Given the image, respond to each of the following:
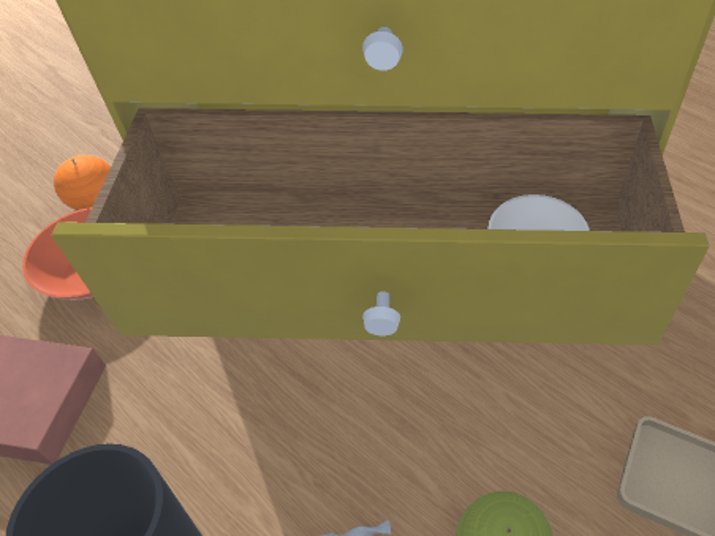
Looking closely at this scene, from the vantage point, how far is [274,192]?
655 millimetres

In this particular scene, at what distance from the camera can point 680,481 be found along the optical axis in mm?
612

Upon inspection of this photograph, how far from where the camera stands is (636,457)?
629 mm

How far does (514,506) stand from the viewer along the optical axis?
0.549 meters

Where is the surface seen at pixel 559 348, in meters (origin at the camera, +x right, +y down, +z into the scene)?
(0.220, 0.088, 0.709)

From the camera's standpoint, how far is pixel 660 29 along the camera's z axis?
1.426ft

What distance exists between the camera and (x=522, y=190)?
61.9cm

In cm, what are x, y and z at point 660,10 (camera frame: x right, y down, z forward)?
(20.7, -17.6, 42.3)

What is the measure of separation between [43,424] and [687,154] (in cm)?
82.8

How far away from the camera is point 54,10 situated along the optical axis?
1.181 meters

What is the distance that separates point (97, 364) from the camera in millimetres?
732

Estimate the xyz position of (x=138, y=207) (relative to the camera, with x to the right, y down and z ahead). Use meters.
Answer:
(-0.184, -0.052, 0.585)

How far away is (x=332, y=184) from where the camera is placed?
2.092 ft

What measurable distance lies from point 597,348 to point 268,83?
0.446 meters
